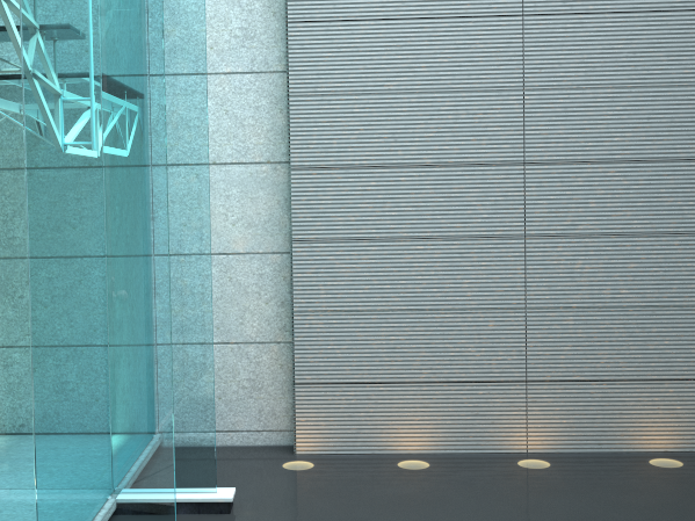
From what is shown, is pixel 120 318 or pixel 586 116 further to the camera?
pixel 586 116

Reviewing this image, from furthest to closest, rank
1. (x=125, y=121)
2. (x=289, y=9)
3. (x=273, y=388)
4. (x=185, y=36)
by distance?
(x=273, y=388), (x=289, y=9), (x=185, y=36), (x=125, y=121)

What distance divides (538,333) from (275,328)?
1149 mm

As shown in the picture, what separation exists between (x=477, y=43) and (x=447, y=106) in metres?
0.29

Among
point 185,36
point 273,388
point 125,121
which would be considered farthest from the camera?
point 273,388

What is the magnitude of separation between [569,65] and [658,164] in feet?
1.83

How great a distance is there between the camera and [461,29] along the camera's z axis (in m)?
4.36

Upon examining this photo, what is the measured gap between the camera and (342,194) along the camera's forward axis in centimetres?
441

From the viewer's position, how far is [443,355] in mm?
4463

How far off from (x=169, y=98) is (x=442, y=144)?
1.31 m

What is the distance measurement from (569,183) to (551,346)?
69 cm

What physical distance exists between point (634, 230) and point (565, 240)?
0.29 m

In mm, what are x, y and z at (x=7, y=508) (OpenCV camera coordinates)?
(-837, 612, 2494)

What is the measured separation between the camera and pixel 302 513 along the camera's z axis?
3.66 meters

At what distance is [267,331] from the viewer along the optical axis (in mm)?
4620

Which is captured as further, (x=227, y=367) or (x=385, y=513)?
(x=227, y=367)

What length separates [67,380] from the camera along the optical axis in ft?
8.91

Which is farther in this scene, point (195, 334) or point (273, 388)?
point (273, 388)

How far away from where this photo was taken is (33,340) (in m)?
2.71

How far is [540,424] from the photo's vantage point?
14.7 ft

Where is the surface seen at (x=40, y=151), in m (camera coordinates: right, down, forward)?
(-0.82, -0.29, 2.68)

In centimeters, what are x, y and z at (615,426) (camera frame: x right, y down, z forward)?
(114, 71, 450)

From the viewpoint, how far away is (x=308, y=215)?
440cm
